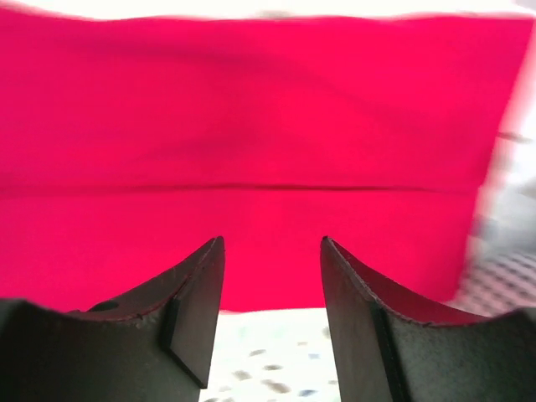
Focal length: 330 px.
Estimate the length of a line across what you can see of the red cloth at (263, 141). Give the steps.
Physical span ≈ 22.3 cm
Edges: (261, 309), (266, 21)
Apparent span = √((266 − 261)² + (309 − 21)²) = 288 px
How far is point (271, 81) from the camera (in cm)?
22.3
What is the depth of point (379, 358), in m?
0.065
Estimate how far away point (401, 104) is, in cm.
23.3
